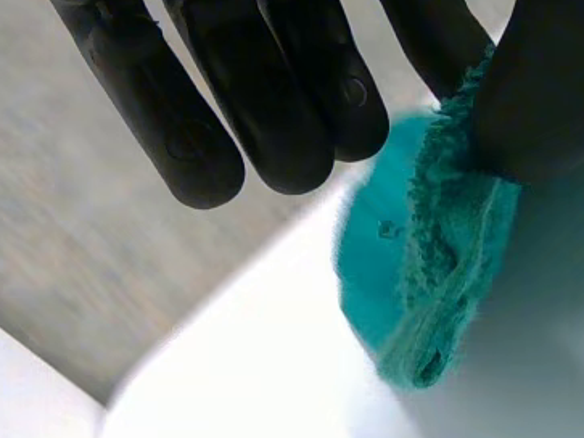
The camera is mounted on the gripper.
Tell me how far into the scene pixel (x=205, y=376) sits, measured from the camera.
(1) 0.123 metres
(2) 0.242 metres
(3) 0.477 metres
(3) 0.477 metres
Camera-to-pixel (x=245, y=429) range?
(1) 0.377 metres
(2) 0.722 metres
(1) 0.377 metres
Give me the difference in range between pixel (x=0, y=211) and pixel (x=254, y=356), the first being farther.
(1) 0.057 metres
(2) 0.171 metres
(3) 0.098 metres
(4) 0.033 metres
(3) 0.098 metres
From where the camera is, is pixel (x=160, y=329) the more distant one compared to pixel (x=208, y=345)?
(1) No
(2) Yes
(2) Yes
